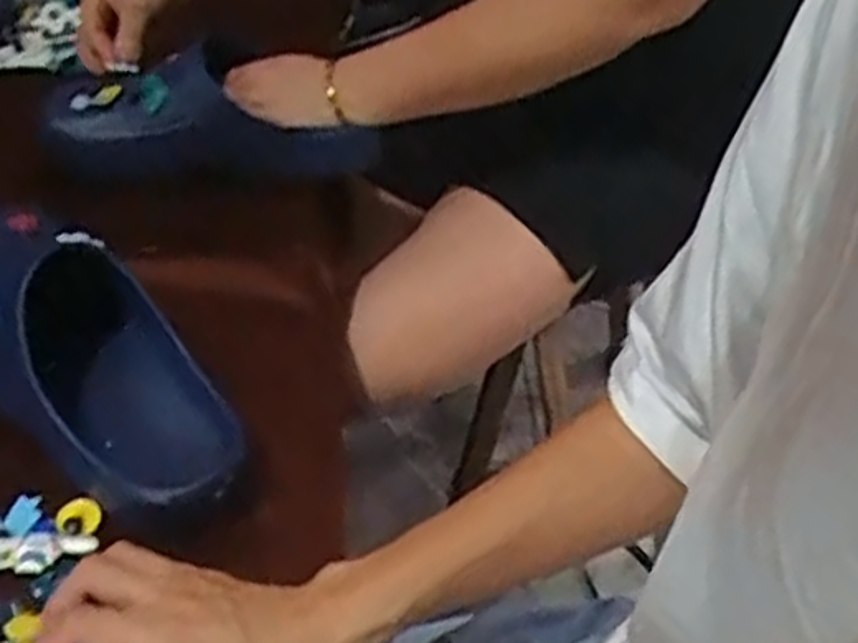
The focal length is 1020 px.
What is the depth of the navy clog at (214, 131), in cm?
77.9
